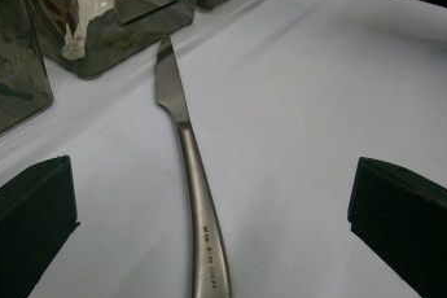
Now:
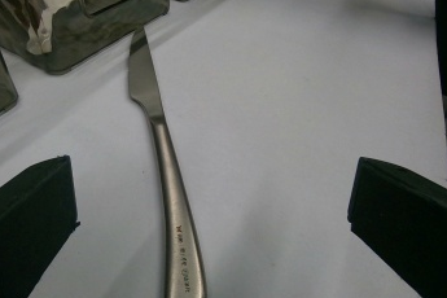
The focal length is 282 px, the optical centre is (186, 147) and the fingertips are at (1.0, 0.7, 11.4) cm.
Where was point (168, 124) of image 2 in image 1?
[194, 129]
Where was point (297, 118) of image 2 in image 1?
[317, 128]
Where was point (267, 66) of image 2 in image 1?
[288, 78]
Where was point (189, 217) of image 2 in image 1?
[215, 218]
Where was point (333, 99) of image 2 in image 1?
[353, 111]
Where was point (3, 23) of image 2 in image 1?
[43, 30]
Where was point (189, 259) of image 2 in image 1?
[215, 258]
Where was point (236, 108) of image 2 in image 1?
[258, 116]
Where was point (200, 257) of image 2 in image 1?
[225, 255]
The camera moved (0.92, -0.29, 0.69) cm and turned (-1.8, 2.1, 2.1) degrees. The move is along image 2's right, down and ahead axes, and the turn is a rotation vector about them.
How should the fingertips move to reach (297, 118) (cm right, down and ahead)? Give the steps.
In image 1: (317, 128)
Lens distortion: small
Corrected for the turn = (317, 128) rotated by (1.8, -2.1, -2.1) degrees = (304, 115)
Disparity in x = 304 - 297 = 7 px, too small to triangulate
Depth ≈ 20.5 cm
Right of the camera = (x - centre x) * depth / focal length = (297 - 186) * 20.5 / 282 = 8.1 cm
Down from the camera = (y - centre y) * depth / focal length = (118 - 147) * 20.5 / 282 = -2.1 cm
From the fingertips = (right, down, depth) - fingertips = (8.1, -2.1, 20.5) - (1.0, 0.7, 11.4) = (7.1, -2.8, 9.1) cm
Between the fingers? no
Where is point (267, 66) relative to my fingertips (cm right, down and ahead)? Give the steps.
In image 1: (288, 78)
Lens distortion: small
Corrected for the turn = (288, 78) rotated by (1.8, -2.1, -2.1) degrees = (275, 66)
Disparity in x = 275 - 267 = 8 px, too small to triangulate
Depth ≈ 24.5 cm
Right of the camera = (x - centre x) * depth / focal length = (267 - 186) * 24.5 / 282 = 7.0 cm
Down from the camera = (y - centre y) * depth / focal length = (66 - 147) * 24.5 / 282 = -7.0 cm
From the fingertips = (right, down, depth) - fingertips = (7.0, -7.0, 24.5) - (1.0, 0.7, 11.4) = (6.0, -7.7, 13.1) cm
Between the fingers? no
